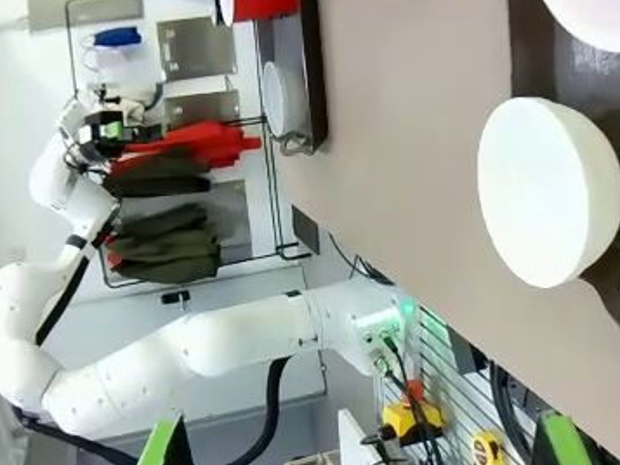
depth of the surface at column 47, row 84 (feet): 11.9
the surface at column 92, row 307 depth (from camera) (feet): 13.8
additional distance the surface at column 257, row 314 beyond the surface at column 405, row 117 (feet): 1.4
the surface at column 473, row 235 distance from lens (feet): 1.8
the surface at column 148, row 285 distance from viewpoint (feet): 14.0
